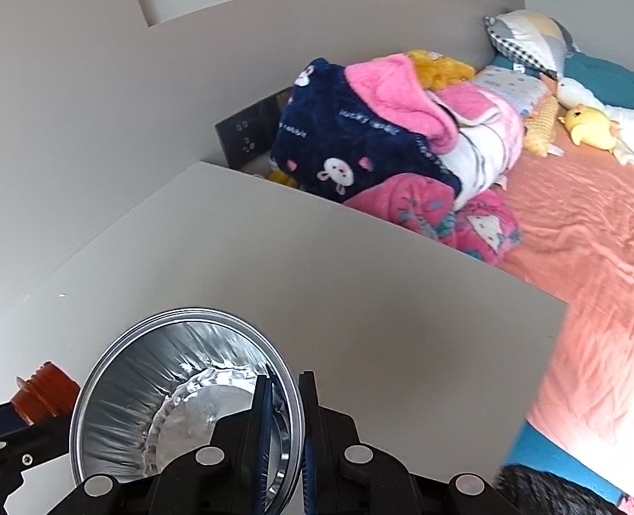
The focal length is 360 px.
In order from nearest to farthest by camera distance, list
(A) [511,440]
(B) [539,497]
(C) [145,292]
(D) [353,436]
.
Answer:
(D) [353,436] → (A) [511,440] → (B) [539,497] → (C) [145,292]

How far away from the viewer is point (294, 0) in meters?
0.50

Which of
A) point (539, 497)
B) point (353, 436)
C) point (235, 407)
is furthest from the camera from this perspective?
point (539, 497)

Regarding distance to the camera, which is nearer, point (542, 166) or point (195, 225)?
point (195, 225)

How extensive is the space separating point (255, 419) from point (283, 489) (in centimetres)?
2.1

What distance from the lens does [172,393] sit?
122mm

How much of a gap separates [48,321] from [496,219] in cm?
68.0

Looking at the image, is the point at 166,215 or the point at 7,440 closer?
the point at 7,440

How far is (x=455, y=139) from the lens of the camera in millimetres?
452

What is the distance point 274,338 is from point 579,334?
0.60 metres

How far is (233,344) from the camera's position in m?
0.12

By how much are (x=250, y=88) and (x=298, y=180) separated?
0.17 metres

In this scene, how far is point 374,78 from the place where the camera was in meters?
0.46

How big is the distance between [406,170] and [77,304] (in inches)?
16.59

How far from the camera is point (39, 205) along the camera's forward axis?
334mm

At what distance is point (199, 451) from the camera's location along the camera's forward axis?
73mm

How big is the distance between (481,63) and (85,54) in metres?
1.53

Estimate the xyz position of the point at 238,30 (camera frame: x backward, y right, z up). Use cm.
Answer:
(-45.8, -10.8, 34.7)

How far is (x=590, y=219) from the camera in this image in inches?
27.03

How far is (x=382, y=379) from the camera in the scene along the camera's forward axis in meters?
0.23

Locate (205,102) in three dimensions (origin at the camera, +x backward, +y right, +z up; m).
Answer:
(-0.471, -0.156, 0.228)

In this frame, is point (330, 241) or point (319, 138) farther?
point (319, 138)

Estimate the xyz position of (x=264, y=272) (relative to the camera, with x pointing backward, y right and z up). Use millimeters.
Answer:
(-312, -46, -13)
